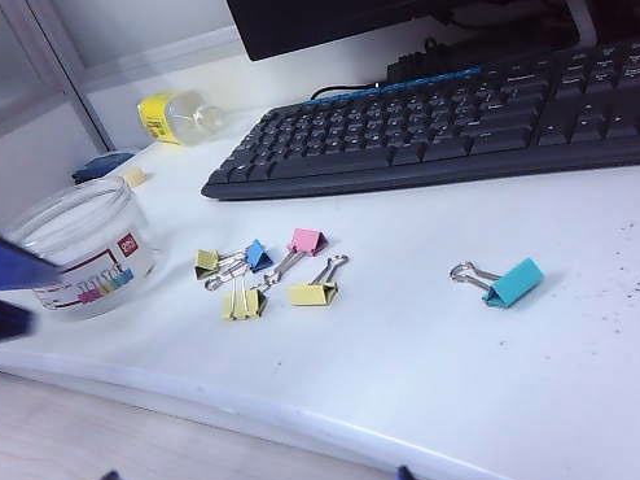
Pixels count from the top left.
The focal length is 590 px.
State the lateral offset of the clips at (242, 304) with respect to the gripper tips. Use millimeters. Answer in JSON. Use signs: + is left. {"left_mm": 43}
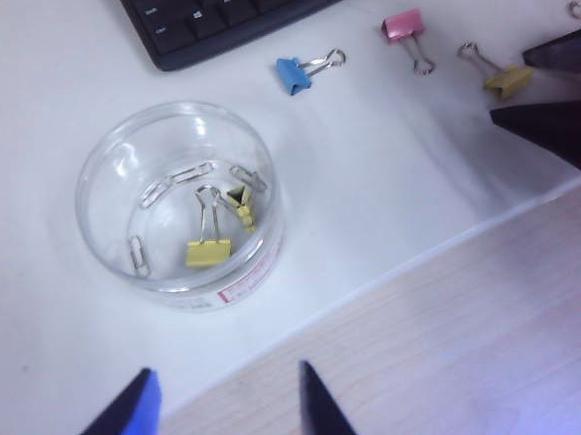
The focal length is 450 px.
State the lateral offset of the box at (181, 202) with respect to the gripper tips. Use millimeters. Answer in JSON. Use signs: + is left. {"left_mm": 50}
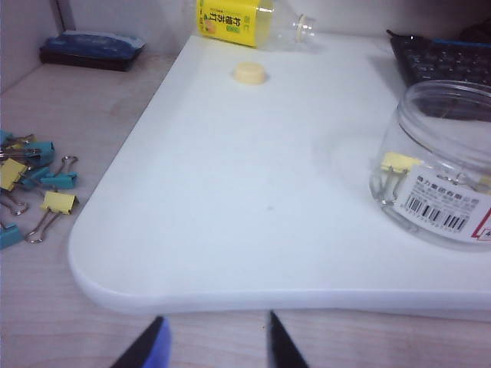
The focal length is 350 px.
State the lateral offset of the yellow clips at (400, 162) with respect to the gripper tips. Use millimeters. Answer in JSON. Positive means left. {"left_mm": -99}
